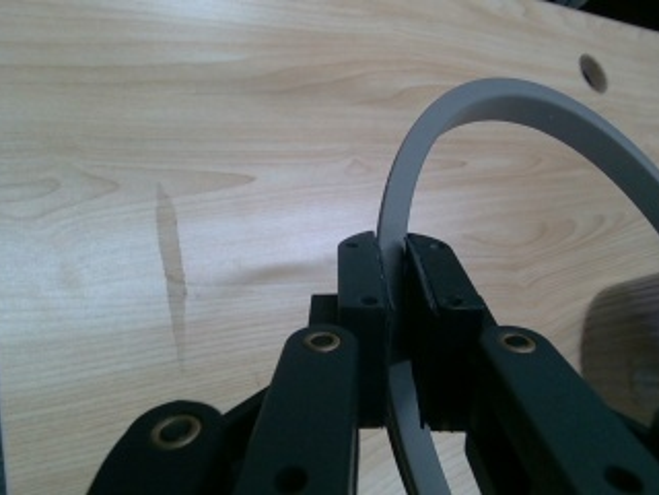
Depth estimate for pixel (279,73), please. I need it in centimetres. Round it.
about 29 cm

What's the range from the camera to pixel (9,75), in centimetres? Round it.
about 22 cm

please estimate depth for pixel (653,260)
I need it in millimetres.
about 438 mm

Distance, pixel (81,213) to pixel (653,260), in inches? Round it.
about 20 in

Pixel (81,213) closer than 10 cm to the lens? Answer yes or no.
no

